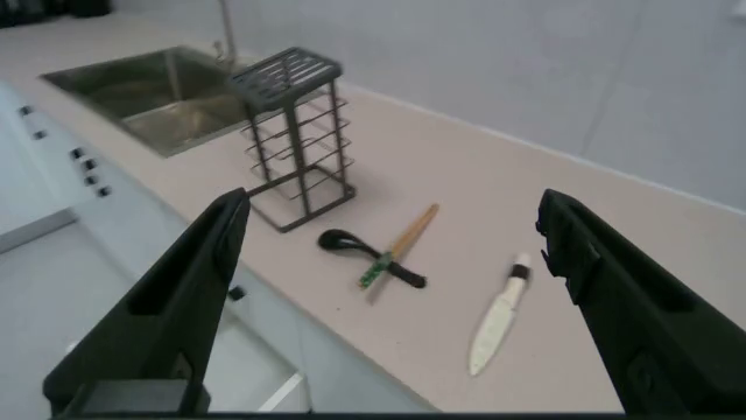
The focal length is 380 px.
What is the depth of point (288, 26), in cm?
110.0
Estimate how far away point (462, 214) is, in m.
0.615
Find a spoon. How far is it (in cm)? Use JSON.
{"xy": [339, 240], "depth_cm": 52.2}
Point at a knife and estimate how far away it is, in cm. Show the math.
Location: (499, 316)
Endpoints: (487, 309), (512, 321)
Apparent span = sqrt((512 - 487)**2 + (321 - 309)**2) = 28 px
Real span ~ 3.1 cm
Distance from the camera = focal length * real span / apparent span = 380 * 3.1 / 28 = 42.1 cm
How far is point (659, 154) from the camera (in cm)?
68.3
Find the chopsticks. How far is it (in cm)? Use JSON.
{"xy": [400, 245], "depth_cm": 52.7}
